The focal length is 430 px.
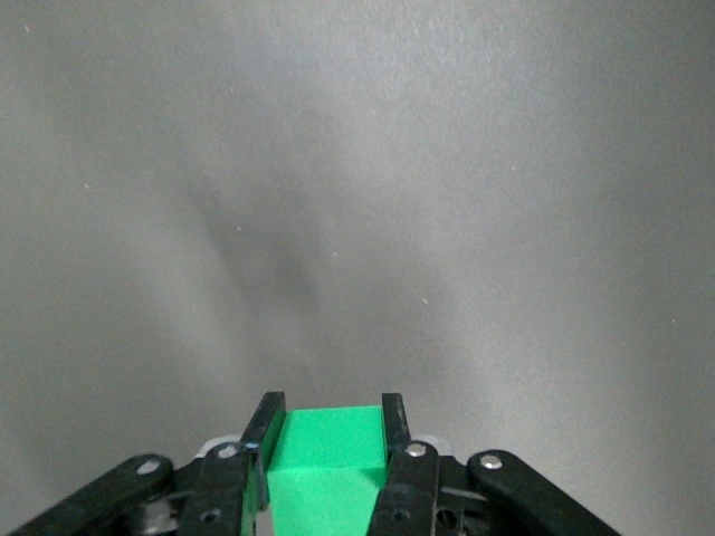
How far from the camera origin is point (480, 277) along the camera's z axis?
0.226m

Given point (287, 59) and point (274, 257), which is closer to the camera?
point (287, 59)

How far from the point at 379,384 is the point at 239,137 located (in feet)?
0.493

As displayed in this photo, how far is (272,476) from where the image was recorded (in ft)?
0.394

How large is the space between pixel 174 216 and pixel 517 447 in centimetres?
23.0

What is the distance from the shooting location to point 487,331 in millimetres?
233

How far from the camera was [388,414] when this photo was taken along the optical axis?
0.141 meters

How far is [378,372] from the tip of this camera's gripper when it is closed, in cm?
8.0

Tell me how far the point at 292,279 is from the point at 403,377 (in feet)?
0.271

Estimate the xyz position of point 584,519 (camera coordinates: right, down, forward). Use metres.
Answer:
(0.046, 0.051, 0.088)

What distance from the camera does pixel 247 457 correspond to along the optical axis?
0.116m

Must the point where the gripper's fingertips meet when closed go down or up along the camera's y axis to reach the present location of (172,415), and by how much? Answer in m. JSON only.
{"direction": "down", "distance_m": 0.022}

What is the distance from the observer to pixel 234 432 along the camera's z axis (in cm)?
25.4

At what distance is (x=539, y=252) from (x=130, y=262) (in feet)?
0.707

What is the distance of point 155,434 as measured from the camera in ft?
0.840

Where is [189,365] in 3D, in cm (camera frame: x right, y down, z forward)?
(-9.7, 5.3, 24.4)

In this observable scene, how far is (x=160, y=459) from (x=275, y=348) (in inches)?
5.01

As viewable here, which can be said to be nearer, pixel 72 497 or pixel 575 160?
pixel 72 497

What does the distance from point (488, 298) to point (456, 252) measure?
3.1cm

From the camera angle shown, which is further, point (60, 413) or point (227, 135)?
point (60, 413)

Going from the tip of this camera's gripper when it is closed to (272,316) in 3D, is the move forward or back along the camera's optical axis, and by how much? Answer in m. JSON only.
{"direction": "forward", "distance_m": 0.071}

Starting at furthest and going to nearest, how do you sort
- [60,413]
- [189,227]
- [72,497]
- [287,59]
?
1. [60,413]
2. [189,227]
3. [287,59]
4. [72,497]

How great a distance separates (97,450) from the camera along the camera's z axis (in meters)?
0.260

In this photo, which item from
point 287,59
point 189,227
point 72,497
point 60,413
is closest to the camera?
point 72,497

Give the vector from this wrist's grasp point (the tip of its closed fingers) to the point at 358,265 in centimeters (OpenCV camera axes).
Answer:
(0.9, -6.6, 6.3)

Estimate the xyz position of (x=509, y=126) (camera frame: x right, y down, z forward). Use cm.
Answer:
(7.2, -7.0, 20.7)

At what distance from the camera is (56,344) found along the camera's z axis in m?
0.244
